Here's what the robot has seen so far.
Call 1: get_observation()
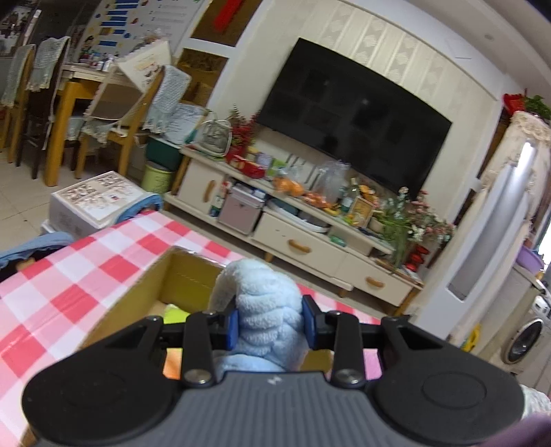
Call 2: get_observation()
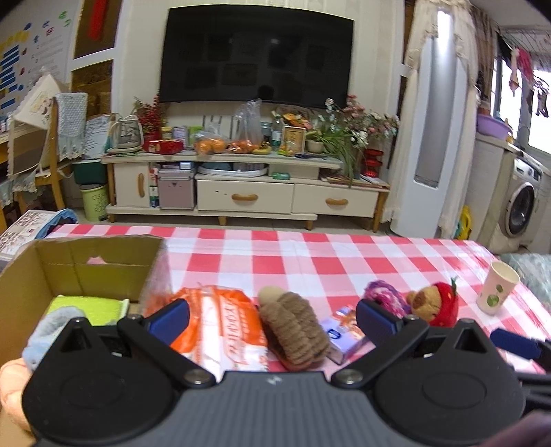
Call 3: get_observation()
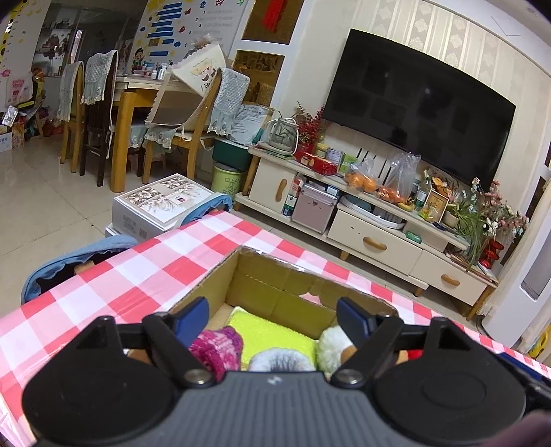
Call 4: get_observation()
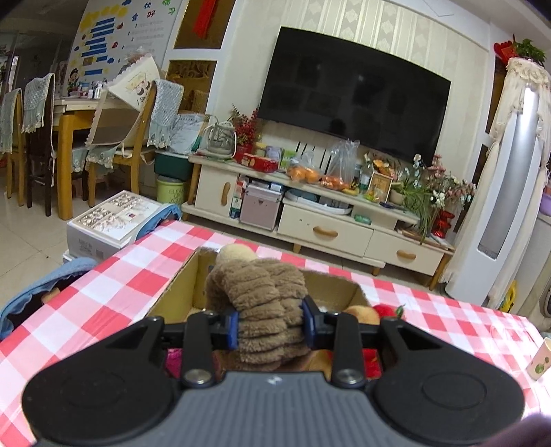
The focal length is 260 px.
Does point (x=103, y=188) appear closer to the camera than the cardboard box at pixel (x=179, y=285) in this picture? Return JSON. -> {"value": false}
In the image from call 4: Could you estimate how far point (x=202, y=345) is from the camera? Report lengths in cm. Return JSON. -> {"value_cm": 7.6}
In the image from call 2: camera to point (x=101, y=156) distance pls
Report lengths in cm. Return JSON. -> {"value_cm": 114.6}
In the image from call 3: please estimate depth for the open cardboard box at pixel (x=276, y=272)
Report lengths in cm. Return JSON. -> {"value_cm": 28.4}
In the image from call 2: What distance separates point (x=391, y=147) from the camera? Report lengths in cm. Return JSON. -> {"value_cm": 142.7}
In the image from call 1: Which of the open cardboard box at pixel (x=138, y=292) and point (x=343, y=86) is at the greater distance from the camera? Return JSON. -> {"value": "point (x=343, y=86)"}
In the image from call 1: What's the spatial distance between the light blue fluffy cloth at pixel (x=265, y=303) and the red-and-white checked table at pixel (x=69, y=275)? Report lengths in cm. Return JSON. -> {"value_cm": 30.9}
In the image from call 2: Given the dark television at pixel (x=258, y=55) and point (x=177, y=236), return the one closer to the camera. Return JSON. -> {"value": "point (x=177, y=236)"}
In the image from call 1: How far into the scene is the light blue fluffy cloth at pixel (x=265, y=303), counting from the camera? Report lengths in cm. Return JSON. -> {"value_cm": 11.5}
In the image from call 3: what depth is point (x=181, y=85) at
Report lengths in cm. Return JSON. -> {"value_cm": 115.7}
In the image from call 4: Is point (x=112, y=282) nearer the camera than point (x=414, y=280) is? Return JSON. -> {"value": true}
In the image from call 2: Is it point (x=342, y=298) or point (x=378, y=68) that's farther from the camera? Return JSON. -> {"value": "point (x=378, y=68)"}
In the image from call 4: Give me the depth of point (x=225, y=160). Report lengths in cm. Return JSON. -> {"value_cm": 135.6}
